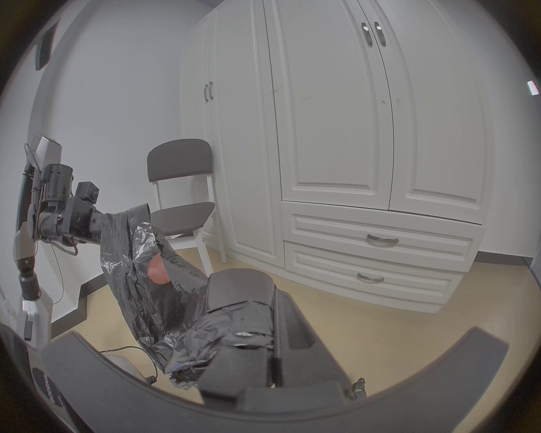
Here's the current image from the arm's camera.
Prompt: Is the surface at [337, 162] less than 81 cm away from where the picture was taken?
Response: Yes

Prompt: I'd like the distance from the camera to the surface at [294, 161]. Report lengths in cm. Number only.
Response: 51.5

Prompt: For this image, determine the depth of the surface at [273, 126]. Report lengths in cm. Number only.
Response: 50.5

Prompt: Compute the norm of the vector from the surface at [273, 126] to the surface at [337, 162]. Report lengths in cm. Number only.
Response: 27.9

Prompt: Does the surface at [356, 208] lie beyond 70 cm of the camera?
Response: No

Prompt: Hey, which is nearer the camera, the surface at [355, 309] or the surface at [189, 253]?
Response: surface at [355, 309]

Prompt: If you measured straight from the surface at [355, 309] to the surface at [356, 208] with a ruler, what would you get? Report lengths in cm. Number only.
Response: 44.6

